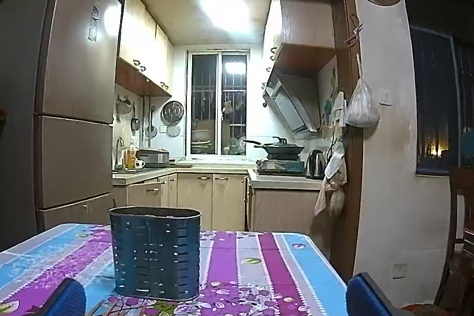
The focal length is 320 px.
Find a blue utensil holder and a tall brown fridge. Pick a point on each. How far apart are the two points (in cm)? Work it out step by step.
Blue utensil holder: pixel (156, 243), depth ≈ 47.3 cm
Tall brown fridge: pixel (44, 46), depth ≈ 96.6 cm
Offset across the image ≈ 83.7 cm
Depth offset = 96.6 − 47.3 = 49.3 cm
Total distance = √(offset across the image² + depth offset²) = √(83.7² + 49.3²) = 97.1 cm
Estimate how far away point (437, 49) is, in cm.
150.5
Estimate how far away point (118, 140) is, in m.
3.063
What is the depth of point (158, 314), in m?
0.441
